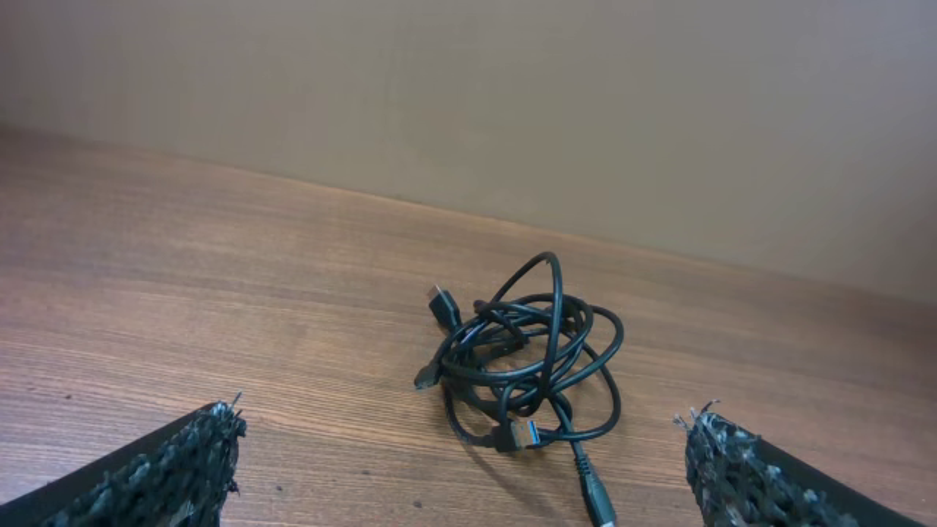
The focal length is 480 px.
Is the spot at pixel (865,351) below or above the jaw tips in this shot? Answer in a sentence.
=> In the shot, the spot at pixel (865,351) is above the jaw tips.
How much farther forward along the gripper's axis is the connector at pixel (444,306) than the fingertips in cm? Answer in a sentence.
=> The along-axis distance from the fingertips to the connector at pixel (444,306) works out to 26.9 cm.
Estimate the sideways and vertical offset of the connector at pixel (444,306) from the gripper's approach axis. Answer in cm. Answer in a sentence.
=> To line the gripper up with the connector at pixel (444,306) in its own frame, it should move 2.1 cm to the left and 13.3 cm down.
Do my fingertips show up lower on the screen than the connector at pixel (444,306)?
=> Yes.
